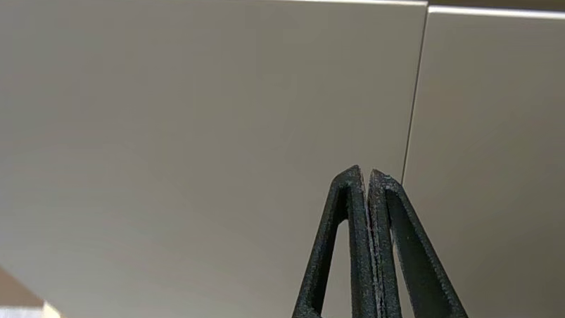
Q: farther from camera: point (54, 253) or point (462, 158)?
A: point (54, 253)
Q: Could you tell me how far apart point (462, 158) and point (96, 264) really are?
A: 440 mm
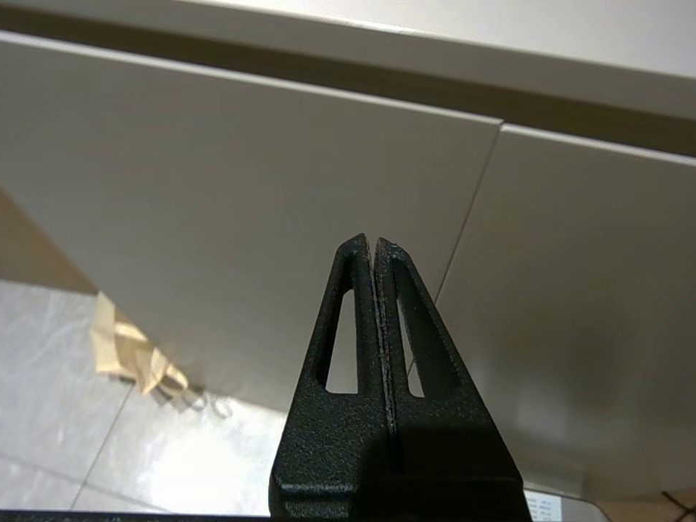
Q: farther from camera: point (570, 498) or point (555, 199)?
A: point (570, 498)
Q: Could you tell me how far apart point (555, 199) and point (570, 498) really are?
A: 1000 mm
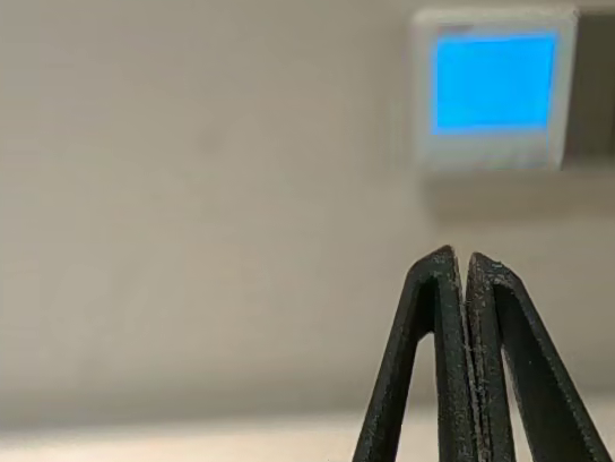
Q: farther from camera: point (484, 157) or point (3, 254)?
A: point (3, 254)
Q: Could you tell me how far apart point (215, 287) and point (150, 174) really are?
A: 81 mm
